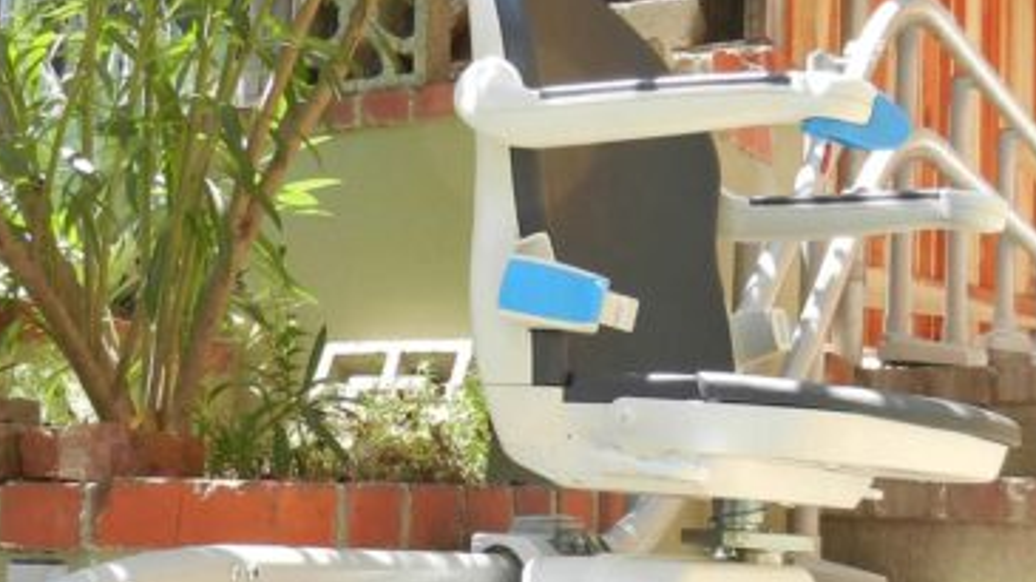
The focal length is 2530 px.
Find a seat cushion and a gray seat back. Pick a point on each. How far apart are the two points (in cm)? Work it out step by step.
Seat cushion: at (798, 401), depth ≈ 205.2 cm
Gray seat back: at (611, 188), depth ≈ 234.7 cm
Gap across the image ≈ 25.1 cm
Depth gap = 234.7 - 205.2 = 29.5 cm
Distance = sqrt(gap across the image^2 + depth gap^2) = sqrt(25.1^2 + 29.5^2) = 38.7 cm
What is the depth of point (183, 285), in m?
2.468
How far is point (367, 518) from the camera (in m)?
2.407
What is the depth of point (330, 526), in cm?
235.8
